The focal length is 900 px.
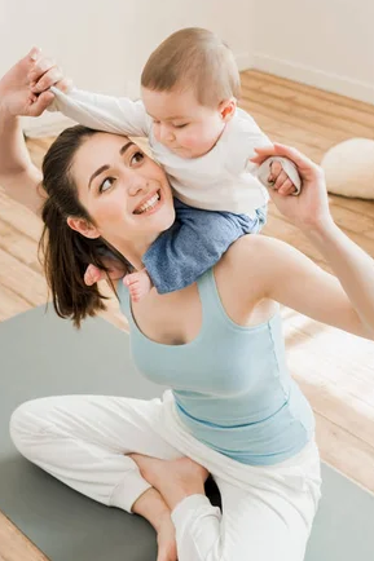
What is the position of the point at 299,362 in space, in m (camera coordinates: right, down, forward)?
(0.28, 0.21, 2.25)

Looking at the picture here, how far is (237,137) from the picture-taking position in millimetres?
1298

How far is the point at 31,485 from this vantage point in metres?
1.88

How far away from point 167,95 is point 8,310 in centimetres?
136

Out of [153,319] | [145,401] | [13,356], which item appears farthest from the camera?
[13,356]

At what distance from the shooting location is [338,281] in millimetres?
1309

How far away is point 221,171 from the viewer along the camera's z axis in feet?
4.27

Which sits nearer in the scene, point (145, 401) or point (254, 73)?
point (145, 401)

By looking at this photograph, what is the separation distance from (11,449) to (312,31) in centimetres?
270

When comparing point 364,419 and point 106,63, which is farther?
point 106,63

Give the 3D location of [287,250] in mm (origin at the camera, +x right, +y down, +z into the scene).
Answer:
(152, -46, 1350)

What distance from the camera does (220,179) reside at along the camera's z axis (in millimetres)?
1312

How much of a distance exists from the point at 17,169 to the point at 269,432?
0.66m

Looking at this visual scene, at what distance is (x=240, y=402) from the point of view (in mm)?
1553

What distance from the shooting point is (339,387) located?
216cm

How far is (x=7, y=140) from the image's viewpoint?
157 centimetres

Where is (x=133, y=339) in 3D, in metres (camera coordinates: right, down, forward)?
(-0.09, 0.10, 1.57)

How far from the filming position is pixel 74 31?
3.67m

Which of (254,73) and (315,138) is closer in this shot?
(315,138)

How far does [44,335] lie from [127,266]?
2.75 feet

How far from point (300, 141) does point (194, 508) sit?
215 cm

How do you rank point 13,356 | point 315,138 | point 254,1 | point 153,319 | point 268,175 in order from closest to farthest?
point 268,175, point 153,319, point 13,356, point 315,138, point 254,1

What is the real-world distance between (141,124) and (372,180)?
5.79ft
